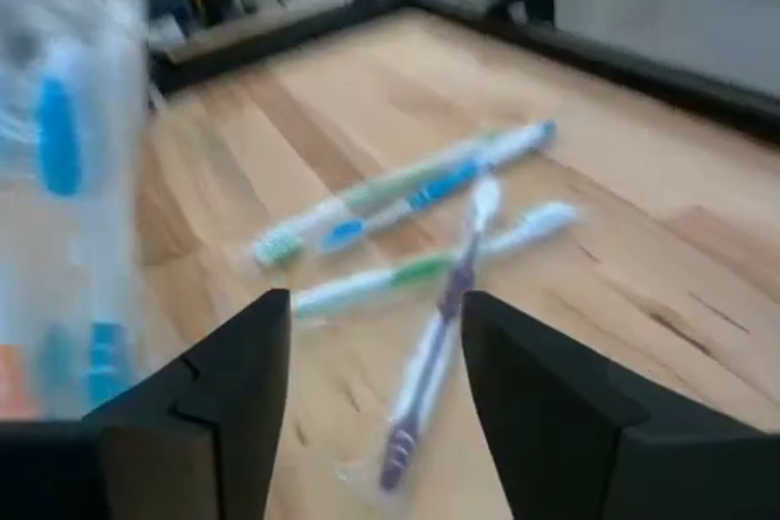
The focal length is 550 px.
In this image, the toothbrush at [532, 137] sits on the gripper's right.
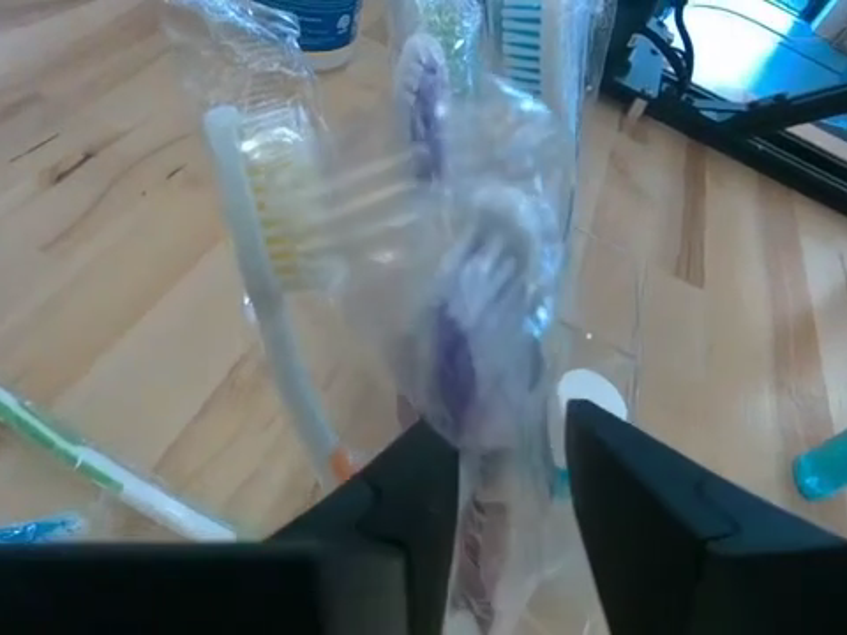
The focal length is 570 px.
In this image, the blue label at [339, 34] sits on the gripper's left.
